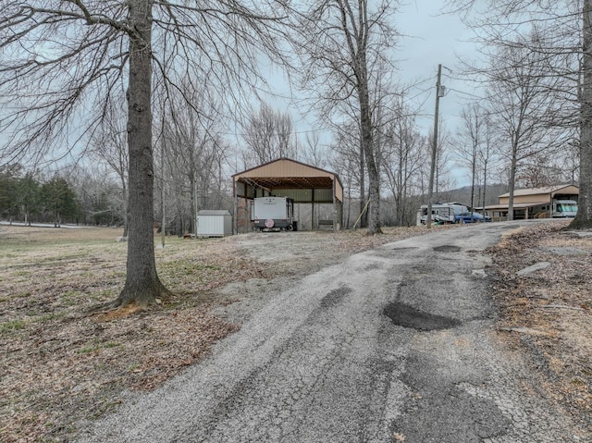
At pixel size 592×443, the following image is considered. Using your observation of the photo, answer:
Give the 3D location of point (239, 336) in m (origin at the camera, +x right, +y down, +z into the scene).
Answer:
(-0.64, 1.29, 3.71)

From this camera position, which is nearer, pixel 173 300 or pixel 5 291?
pixel 173 300

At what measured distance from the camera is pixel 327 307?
179 inches

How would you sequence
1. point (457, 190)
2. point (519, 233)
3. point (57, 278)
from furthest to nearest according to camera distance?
point (457, 190), point (519, 233), point (57, 278)

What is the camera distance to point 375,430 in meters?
2.13

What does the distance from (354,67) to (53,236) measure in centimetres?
3167

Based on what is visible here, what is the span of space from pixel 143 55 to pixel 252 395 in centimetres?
463

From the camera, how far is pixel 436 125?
15805 millimetres

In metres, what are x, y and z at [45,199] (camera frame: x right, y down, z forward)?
(-32.07, -2.85, 42.22)

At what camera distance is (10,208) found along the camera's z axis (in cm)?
484

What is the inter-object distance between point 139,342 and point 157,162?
9.86 metres

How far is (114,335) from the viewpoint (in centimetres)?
386

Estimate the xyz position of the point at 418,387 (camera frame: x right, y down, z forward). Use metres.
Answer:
(0.98, 1.32, 2.62)

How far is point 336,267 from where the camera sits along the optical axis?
7.08m

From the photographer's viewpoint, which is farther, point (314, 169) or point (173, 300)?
point (314, 169)

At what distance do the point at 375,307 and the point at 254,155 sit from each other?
33.2 metres

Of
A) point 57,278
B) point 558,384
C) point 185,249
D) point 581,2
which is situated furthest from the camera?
point 185,249

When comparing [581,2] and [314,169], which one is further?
[314,169]

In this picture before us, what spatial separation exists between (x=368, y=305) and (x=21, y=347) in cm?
419

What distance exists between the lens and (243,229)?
25688 millimetres

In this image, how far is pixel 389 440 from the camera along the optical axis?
2.03 metres

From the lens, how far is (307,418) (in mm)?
2262

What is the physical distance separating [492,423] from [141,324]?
380 cm
